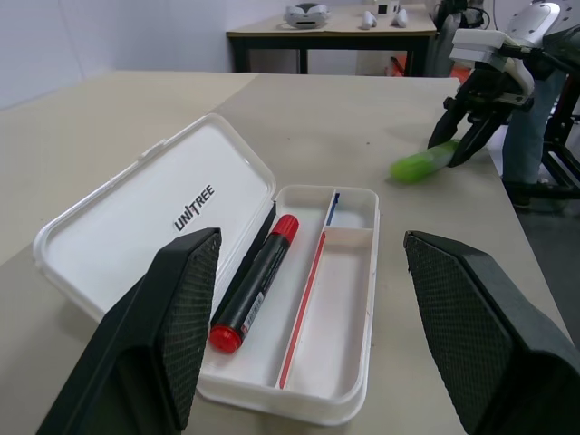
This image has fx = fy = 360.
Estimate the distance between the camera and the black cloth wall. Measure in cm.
no black cloth wall in this image
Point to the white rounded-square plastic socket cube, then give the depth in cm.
not visible
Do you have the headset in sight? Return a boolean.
true
